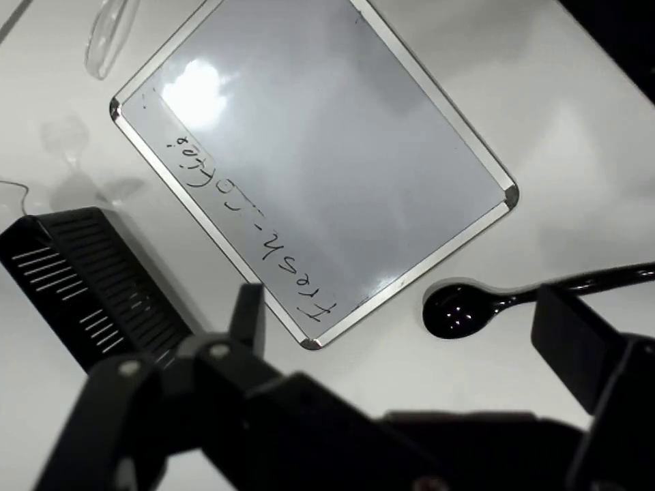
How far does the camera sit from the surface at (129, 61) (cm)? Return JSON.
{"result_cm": 53.1}
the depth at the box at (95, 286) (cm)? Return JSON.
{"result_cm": 47.6}
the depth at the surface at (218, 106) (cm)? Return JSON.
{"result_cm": 52.4}
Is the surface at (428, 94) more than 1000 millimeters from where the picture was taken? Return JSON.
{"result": false}
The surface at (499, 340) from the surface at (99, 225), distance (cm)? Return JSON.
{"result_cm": 45.5}
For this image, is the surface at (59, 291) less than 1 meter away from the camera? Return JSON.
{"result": true}
